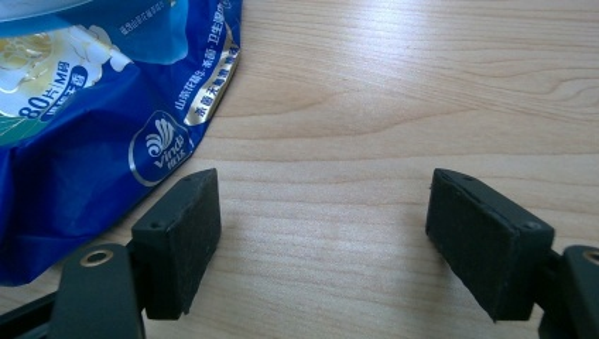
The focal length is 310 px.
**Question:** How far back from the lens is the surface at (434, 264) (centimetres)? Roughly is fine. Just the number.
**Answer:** 10

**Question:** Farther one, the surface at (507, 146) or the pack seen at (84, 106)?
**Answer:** surface at (507, 146)

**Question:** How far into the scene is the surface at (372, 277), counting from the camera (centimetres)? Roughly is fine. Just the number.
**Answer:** 10

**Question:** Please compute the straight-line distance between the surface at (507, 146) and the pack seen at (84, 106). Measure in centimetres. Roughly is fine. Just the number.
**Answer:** 15

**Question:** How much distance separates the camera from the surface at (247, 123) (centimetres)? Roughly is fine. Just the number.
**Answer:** 13

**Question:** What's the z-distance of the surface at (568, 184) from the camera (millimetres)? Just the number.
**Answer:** 110

